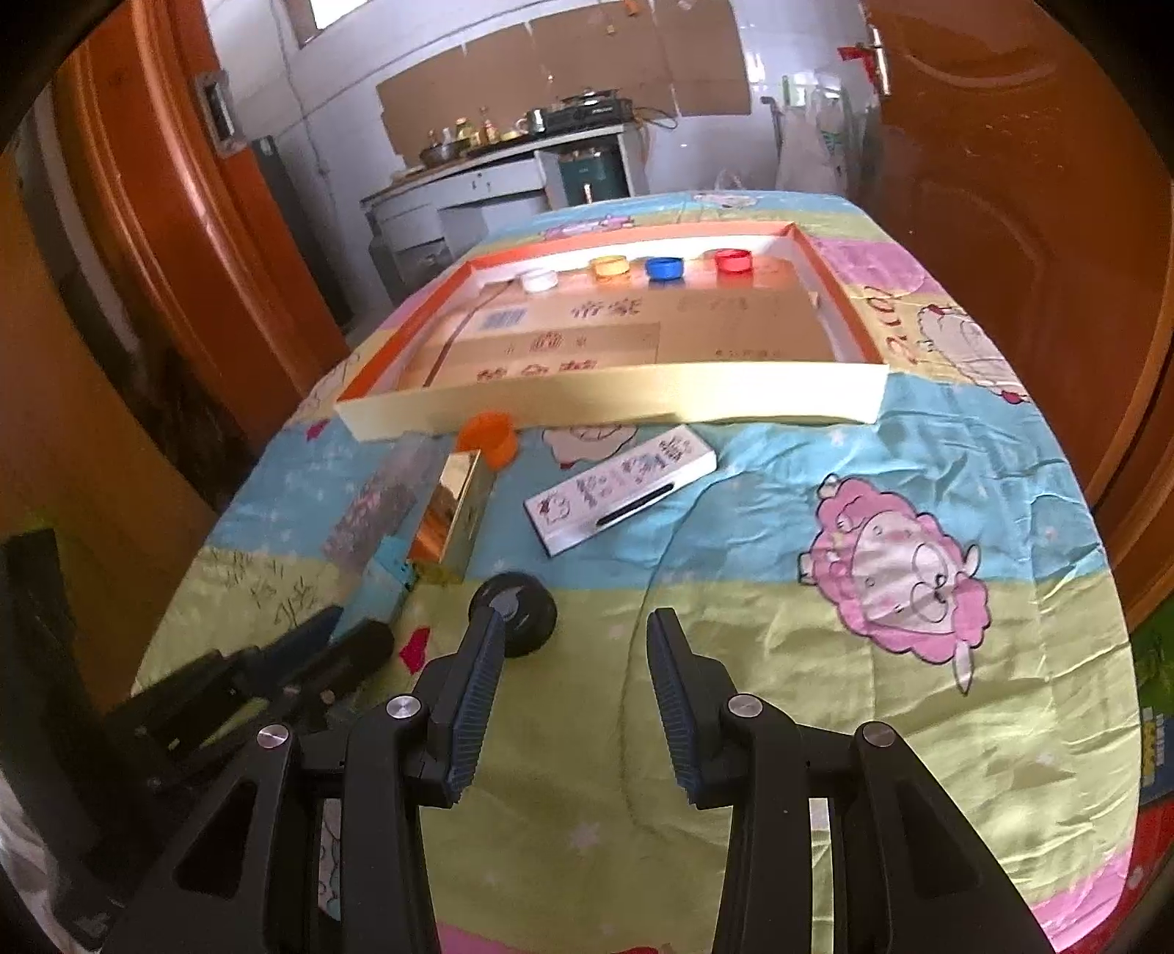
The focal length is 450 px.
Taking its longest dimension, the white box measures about 0.077 m.
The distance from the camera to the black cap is 0.150 m.
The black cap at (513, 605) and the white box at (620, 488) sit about 0.061 m from each other.
